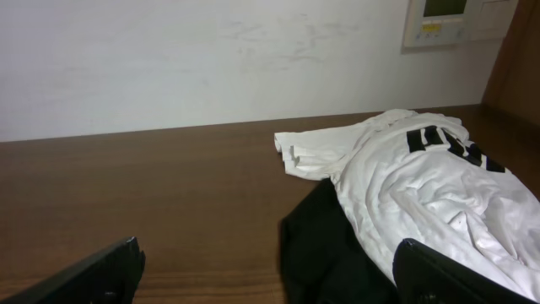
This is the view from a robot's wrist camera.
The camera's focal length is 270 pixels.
Question: Determine the left-right offset of the black garment at pixel (331, 274) from the fingertips.
A. left 5.8cm B. right 5.8cm
Answer: B

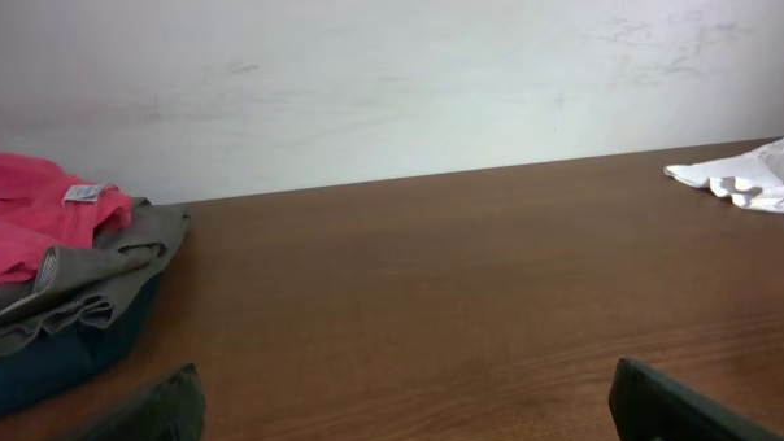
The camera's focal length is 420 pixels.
Question: Determine the left-right offset of the red garment at pixel (40, 221) from the fingertips.
A. left 28.8cm B. right 28.8cm
Answer: A

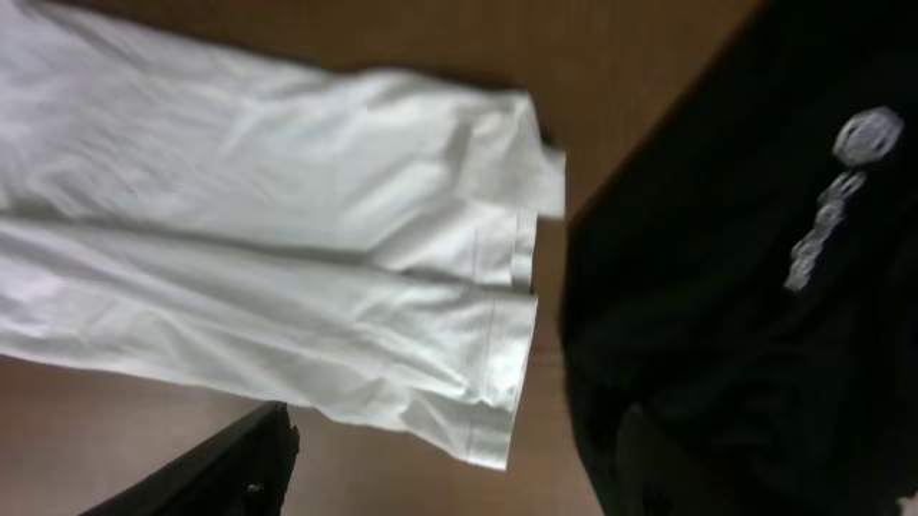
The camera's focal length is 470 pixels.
Question: Determine the left-right offset of the white cloth at pixel (268, 209) from the fingertips.
A. right 13.3cm B. left 13.3cm
Answer: B

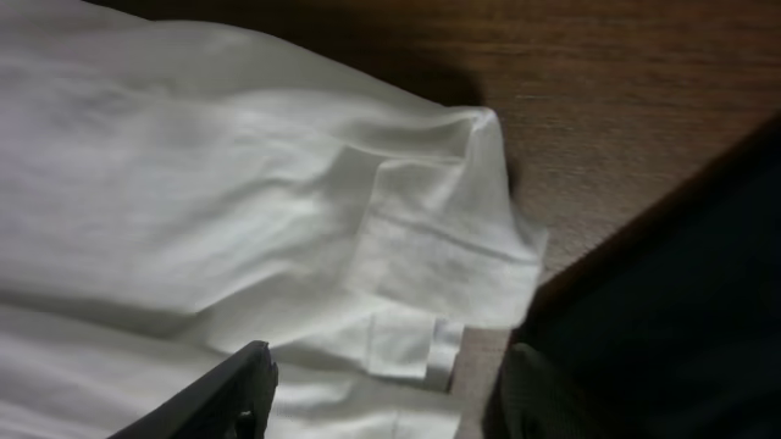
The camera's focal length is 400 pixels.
Question: Determine the left-right offset of the white cloth at pixel (250, 199) from the fingertips.
A. right 5.0cm B. left 5.0cm
Answer: B

